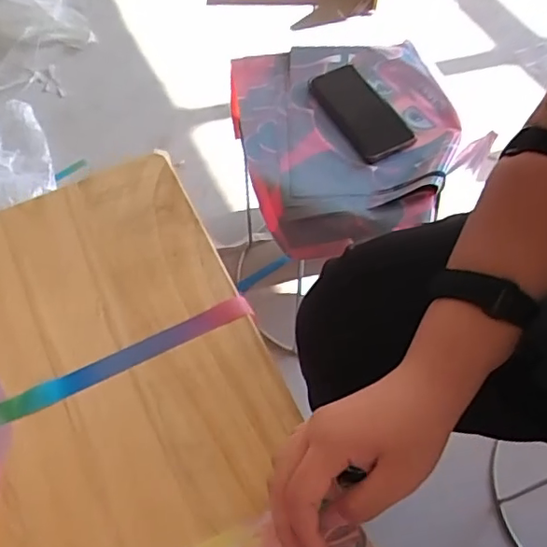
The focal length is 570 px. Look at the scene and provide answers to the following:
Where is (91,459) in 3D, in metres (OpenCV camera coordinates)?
(-0.149, 0.153, 0.471)

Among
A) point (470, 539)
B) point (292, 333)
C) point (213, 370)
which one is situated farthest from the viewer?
point (292, 333)

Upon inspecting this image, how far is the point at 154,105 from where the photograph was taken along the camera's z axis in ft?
4.385

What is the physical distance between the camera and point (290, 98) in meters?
0.806

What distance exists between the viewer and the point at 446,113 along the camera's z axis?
76.0 centimetres

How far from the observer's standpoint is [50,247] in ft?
1.843

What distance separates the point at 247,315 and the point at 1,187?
904 millimetres

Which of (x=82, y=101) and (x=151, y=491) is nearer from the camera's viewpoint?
(x=151, y=491)

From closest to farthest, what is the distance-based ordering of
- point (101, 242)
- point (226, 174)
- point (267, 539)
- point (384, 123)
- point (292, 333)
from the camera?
point (267, 539), point (101, 242), point (384, 123), point (292, 333), point (226, 174)

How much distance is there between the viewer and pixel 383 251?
538 millimetres

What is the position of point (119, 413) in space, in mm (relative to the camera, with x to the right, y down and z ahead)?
(-132, 119, 488)

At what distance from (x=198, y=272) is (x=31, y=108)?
3.170 ft

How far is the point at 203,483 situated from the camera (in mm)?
457

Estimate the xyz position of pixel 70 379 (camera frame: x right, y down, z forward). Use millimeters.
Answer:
(-179, 93, 505)

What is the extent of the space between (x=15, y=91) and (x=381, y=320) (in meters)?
1.129

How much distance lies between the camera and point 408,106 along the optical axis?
0.765 metres

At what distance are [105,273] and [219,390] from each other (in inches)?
6.50

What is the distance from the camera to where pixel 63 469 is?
1.535ft

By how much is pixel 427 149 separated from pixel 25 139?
925 millimetres

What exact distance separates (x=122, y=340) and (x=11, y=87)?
1.030 m

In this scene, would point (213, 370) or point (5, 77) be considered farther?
point (5, 77)

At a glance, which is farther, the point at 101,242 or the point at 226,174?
the point at 226,174

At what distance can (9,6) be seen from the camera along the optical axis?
1.418 meters
